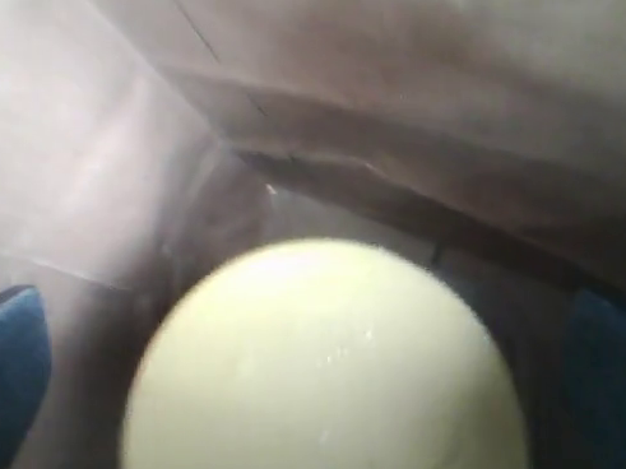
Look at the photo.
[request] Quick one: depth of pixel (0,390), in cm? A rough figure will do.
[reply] 8 cm
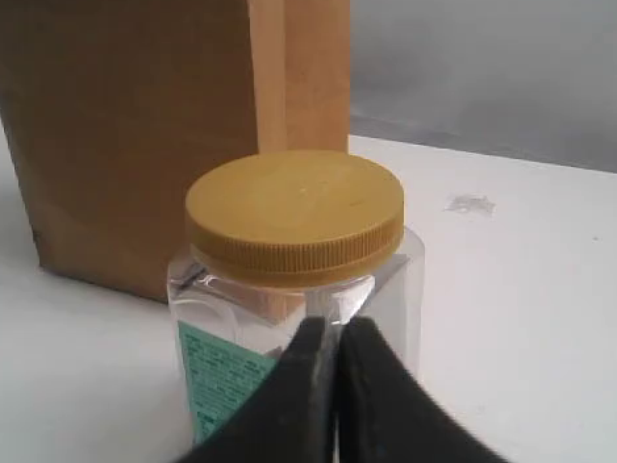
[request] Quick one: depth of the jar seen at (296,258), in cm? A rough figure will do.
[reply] 24 cm
